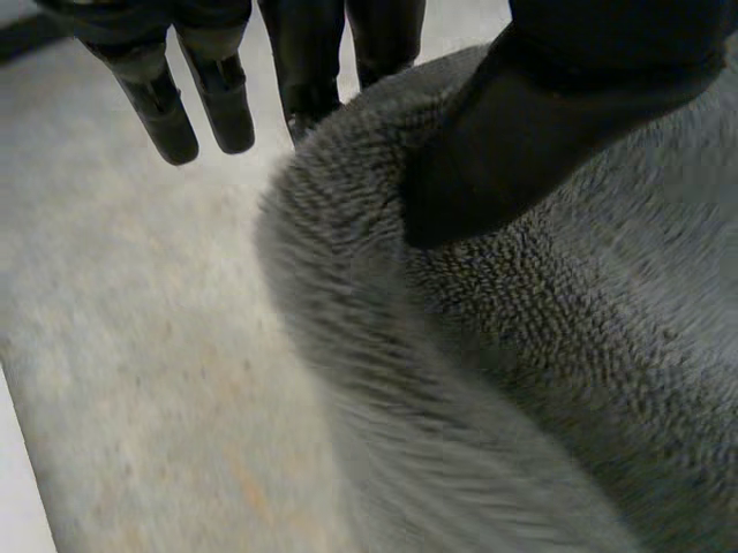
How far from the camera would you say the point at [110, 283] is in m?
0.740
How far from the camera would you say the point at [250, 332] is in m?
0.671
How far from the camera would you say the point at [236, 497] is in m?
0.555
